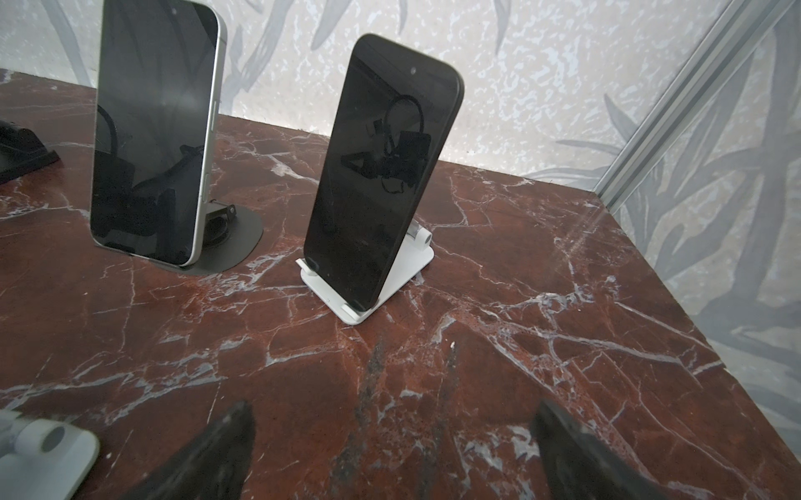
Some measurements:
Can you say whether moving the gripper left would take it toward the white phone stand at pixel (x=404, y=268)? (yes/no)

no

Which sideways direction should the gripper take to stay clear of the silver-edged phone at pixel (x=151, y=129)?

right

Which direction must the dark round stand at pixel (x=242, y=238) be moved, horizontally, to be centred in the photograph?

right

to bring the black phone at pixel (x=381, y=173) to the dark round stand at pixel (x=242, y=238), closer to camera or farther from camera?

farther

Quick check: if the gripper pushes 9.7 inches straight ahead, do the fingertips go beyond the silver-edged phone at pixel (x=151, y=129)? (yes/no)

yes

